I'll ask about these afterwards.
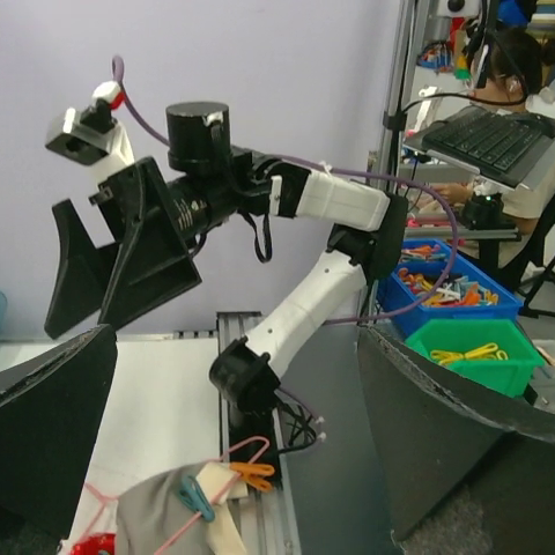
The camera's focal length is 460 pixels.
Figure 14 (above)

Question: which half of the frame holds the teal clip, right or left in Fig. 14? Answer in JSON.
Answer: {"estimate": "left"}

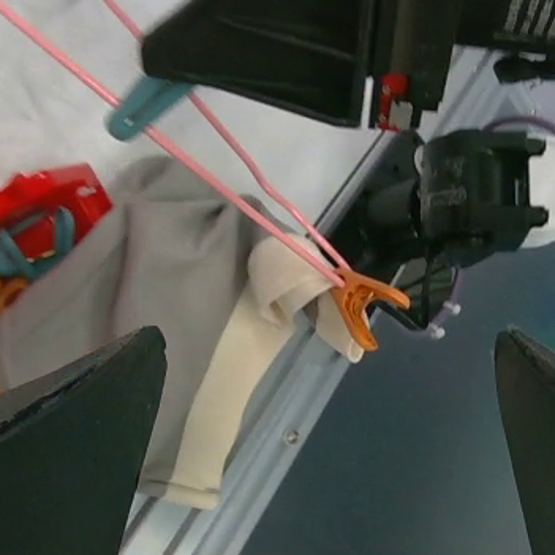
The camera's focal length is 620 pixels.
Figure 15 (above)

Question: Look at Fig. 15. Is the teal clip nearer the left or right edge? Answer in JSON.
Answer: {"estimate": "left"}

